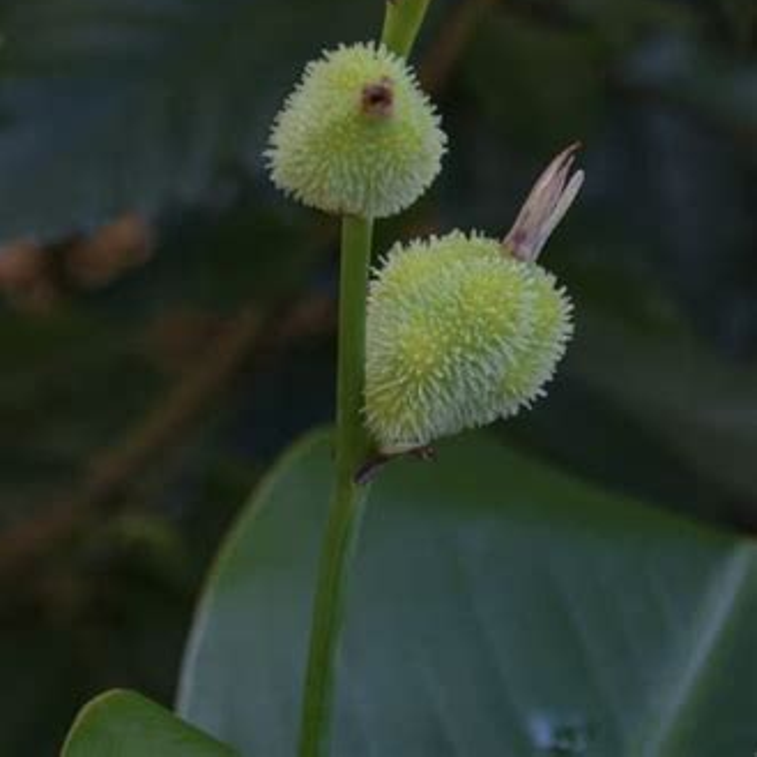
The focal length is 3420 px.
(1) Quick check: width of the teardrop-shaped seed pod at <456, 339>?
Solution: 0.024m
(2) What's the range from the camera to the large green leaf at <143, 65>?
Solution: 0.622m
